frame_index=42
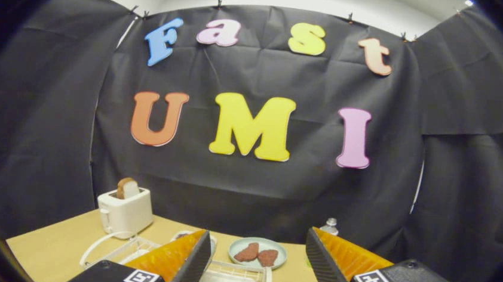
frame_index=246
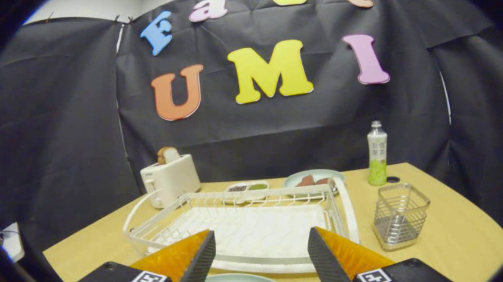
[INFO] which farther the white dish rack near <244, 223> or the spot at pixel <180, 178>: The spot at pixel <180, 178>
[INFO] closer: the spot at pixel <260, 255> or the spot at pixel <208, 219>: The spot at pixel <260, 255>
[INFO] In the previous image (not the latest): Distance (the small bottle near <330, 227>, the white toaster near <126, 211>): 662 mm
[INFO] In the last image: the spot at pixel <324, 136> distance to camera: 788 mm
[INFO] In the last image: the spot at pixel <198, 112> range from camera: 905 mm
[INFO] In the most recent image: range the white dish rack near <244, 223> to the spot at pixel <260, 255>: 130 mm
